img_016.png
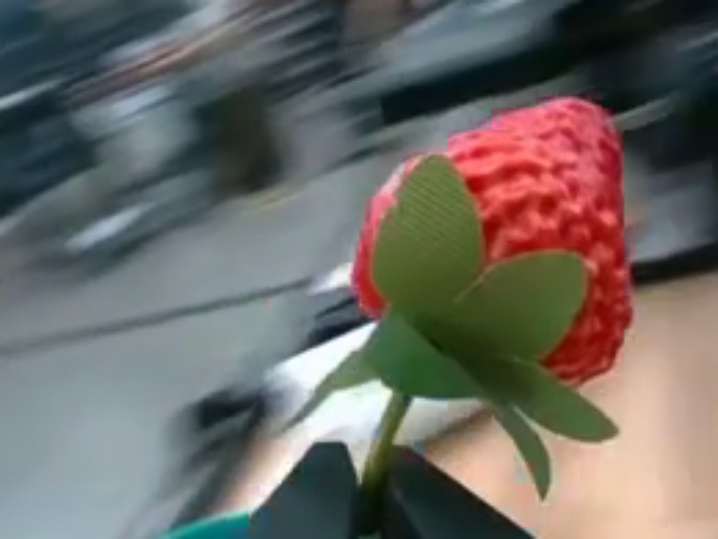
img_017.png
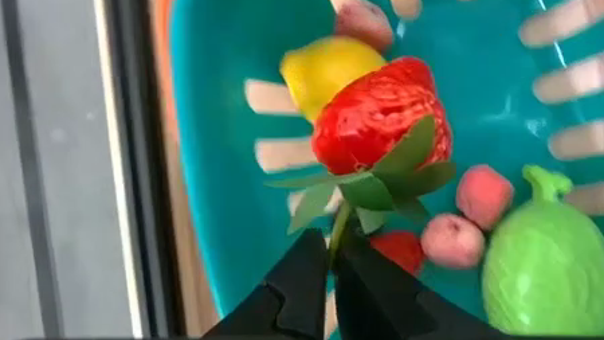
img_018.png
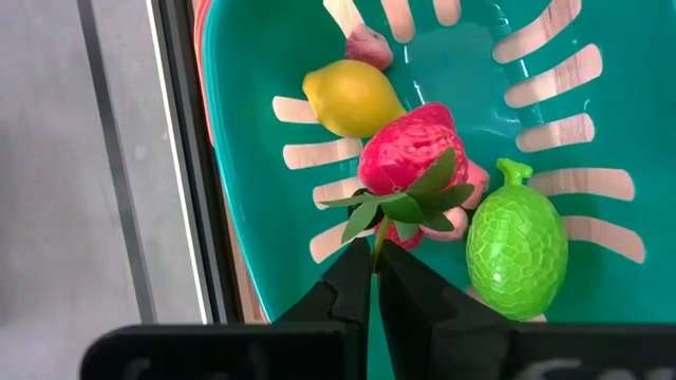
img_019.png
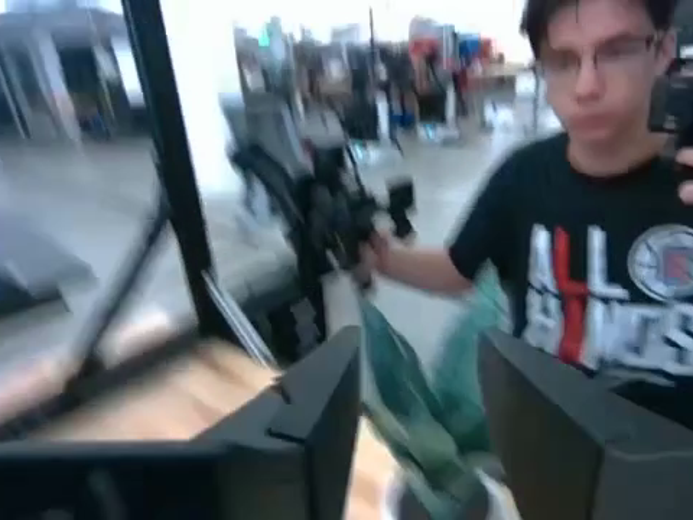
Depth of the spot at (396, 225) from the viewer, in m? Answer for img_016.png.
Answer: 0.10
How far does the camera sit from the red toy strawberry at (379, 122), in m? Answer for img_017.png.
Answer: 0.09
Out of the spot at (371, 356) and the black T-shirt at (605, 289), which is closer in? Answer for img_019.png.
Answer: spot at (371, 356)
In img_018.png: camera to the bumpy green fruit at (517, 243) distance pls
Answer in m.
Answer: 0.16
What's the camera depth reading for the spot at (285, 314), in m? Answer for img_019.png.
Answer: 0.89
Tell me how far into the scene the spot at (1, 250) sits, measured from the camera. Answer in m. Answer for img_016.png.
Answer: 4.48
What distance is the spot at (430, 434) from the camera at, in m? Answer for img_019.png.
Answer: 0.30
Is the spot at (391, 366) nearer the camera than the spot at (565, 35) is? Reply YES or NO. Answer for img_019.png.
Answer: YES.
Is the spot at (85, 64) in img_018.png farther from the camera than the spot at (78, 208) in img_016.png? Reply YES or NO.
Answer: NO.
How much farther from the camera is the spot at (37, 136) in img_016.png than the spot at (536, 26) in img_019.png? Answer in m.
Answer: 3.93
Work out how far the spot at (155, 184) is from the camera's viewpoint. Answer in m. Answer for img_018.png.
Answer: 1.40
